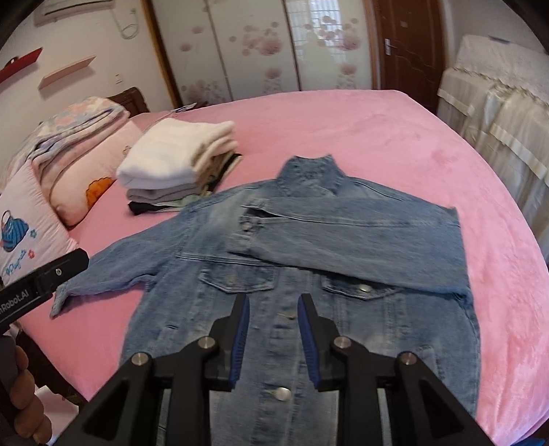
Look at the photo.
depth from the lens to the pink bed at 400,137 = 0.629 meters
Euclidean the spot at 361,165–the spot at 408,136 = 0.310 meters
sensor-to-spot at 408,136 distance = 0.631 meters
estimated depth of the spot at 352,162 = 0.542 meters
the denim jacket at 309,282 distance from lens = 0.313 meters
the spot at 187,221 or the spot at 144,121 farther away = the spot at 144,121
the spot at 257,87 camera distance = 1.923 meters
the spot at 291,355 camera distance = 0.235 meters
